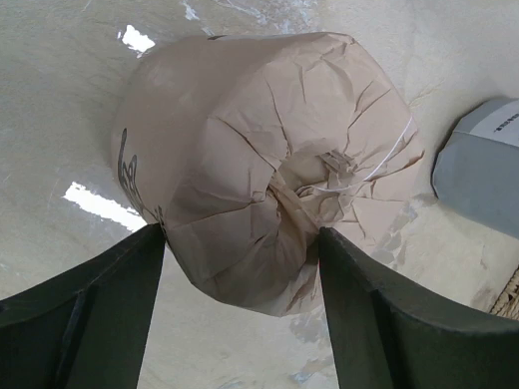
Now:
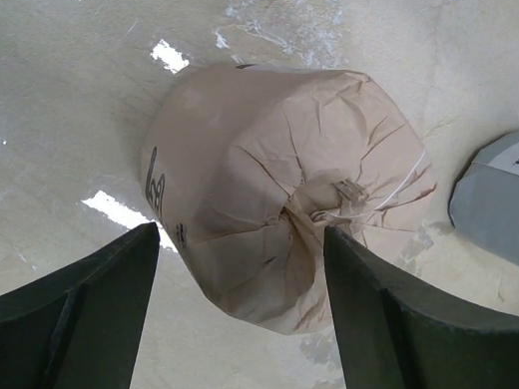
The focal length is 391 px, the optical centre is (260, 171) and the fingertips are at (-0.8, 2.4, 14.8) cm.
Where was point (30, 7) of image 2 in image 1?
out of view
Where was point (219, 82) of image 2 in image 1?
[190, 54]
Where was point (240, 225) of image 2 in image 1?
[225, 204]
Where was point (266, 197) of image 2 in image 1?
[251, 173]
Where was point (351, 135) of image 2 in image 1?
[337, 101]
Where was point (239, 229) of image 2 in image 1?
[223, 209]
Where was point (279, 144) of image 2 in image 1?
[263, 113]
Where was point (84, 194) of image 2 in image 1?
[51, 183]
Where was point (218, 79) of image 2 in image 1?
[189, 51]
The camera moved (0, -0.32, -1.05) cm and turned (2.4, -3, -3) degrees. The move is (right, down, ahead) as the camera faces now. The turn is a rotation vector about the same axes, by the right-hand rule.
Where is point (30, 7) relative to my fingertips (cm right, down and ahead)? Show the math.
In image 1: out of view, so can't triangulate
Depth ≈ 18.6 cm
Right of the camera ≈ -11.1 cm
Down from the camera ≈ -7.9 cm
From the fingertips = (right, down, depth) - fingertips = (-11.1, -7.9, 18.6) - (-0.8, 2.4, 14.8) = (-10.3, -10.3, 3.8) cm
Would the fingertips close on that exact spot? no
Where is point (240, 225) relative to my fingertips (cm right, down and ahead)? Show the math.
In image 1: (225, 204)
Lens distortion: small
Without the rotation = (225, 204) rotated by (-2.4, 3, 3) degrees = (243, 219)
Parallax in y = 219 - 225 = -6 px, too small to triangulate
Depth ≈ 13.1 cm
Right of the camera = (x - centre x) · depth / focal length = (240 - 260) · 13.1 / 391 = -0.7 cm
Down from the camera = (y - centre y) · depth / focal length = (225 - 171) · 13.1 / 391 = 1.8 cm
From the fingertips = (right, down, depth) - fingertips = (-0.7, 1.8, 13.1) - (-0.8, 2.4, 14.8) = (0.1, -0.6, -1.7) cm
Would the fingertips close on that exact spot? maybe
